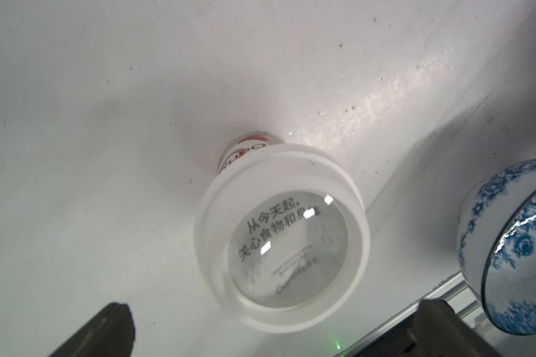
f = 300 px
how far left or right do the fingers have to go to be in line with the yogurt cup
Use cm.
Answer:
0.7cm right
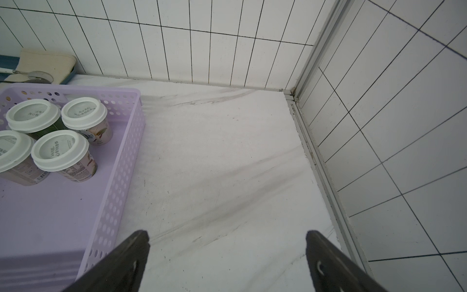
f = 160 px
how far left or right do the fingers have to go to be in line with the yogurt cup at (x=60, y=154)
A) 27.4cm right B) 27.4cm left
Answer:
B)
